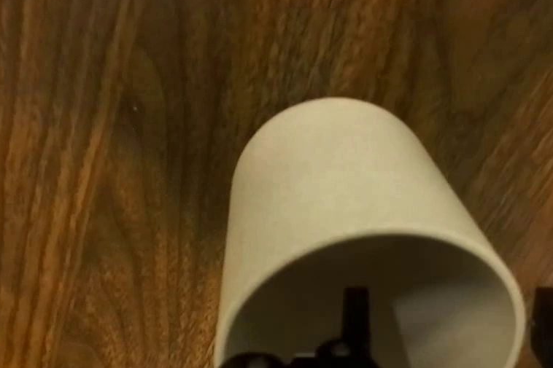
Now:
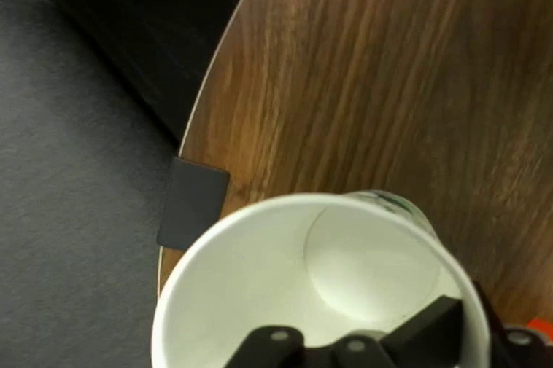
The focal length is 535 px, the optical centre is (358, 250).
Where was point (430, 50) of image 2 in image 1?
[68, 223]
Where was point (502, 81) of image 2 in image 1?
[169, 256]
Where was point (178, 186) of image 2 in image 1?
out of view
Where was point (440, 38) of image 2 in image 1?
[77, 212]
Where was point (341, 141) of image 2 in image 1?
out of view
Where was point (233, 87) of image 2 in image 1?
out of view
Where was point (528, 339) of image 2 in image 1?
on the gripper
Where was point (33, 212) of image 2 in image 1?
out of view
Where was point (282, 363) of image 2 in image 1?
on the gripper
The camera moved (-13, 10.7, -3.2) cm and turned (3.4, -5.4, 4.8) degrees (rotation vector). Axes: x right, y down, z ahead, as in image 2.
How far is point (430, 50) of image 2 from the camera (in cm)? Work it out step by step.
Match in image 1: (68, 223)
Lens distortion: small
With the camera's turn undone = (68, 223) rotated by (-3.4, 5.4, -4.8) degrees = (130, 276)
Shift in x = 130 - 430 = -300 px
Pixels from centre = 130 - 358 = -228 px
Depth = (focal length × move right - pixels from centre × move ahead) / shift = (535 × (-13) - (-228) × (-3.2)) / (-300) = (-6955 - 729.6) / (-300) = -7684.6 / (-300) = 25.6 cm
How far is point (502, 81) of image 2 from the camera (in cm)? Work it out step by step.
Match in image 1: (169, 256)
Lens distortion: small
With the camera's turn undone = (169, 256) rotated by (-3.4, 5.4, -4.8) degrees = (226, 301)
Shift in x = 226 - 502 = -276 px
Pixels from centre = 226 - 358 = -132 px
Depth = (focal length × move right - pixels from centre × move ahead) / shift = (535 × (-13) - (-132) × (-3.2)) / (-276) = (-6955 - 422.4) / (-276) = -7377.4 / (-276) = 26.7 cm
